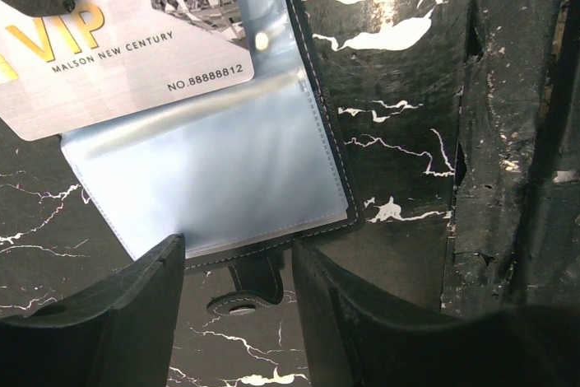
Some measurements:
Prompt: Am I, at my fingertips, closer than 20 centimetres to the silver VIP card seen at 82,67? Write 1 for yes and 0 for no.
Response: 1

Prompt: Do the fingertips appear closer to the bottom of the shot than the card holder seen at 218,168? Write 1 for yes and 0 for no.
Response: 1.

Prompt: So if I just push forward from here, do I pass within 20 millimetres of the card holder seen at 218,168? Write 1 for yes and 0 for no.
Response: 0

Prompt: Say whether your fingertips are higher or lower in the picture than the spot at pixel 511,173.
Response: Lower.

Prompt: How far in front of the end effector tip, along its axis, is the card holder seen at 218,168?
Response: 0.011 metres.

